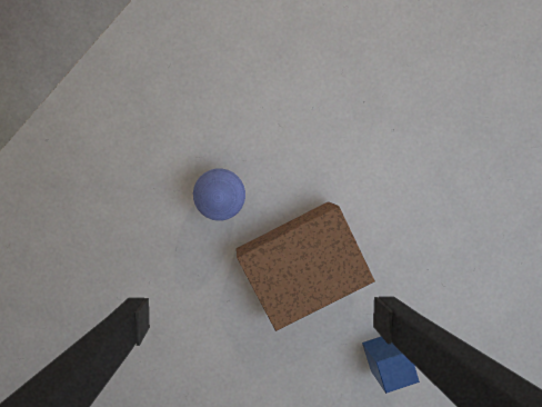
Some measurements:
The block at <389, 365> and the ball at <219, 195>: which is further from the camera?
the block

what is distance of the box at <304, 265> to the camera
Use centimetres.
32.0 centimetres

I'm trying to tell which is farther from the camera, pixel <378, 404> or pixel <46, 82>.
pixel <46, 82>

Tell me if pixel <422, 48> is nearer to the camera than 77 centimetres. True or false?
true

